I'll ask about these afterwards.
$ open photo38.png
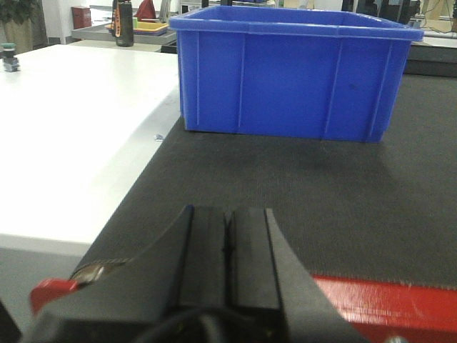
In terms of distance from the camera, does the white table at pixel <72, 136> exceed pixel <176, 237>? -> yes
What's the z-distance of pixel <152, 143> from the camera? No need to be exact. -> 58 cm
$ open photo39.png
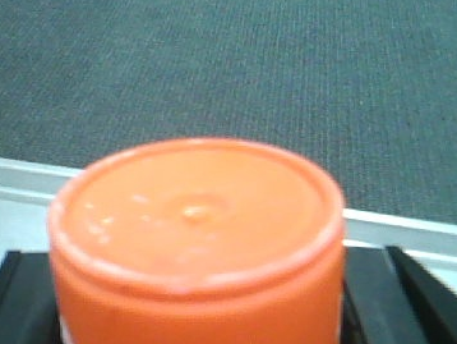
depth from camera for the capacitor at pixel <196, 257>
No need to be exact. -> 8 cm
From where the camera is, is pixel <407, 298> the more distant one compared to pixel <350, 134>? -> no
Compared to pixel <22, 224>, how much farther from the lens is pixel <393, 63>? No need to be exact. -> 9 cm
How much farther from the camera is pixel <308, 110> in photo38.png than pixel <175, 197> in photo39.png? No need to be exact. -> 45 cm
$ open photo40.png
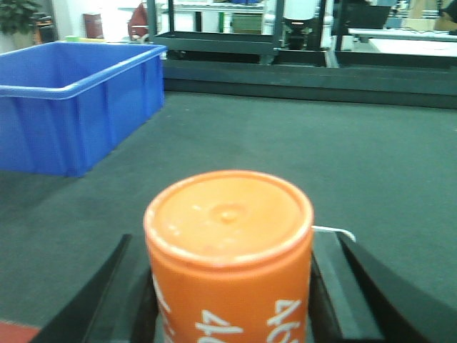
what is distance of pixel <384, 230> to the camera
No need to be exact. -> 53 cm
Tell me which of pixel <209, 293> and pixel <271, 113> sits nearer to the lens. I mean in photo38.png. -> pixel <209, 293>
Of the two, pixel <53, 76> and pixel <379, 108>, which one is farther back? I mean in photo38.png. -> pixel <53, 76>
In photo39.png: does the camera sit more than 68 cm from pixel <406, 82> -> no
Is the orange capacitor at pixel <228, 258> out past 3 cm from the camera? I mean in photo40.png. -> yes
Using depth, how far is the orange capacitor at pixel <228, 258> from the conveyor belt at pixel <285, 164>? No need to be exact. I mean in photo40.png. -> 65 cm
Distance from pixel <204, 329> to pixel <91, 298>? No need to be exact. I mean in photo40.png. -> 3 cm
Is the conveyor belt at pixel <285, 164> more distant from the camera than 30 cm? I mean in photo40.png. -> yes
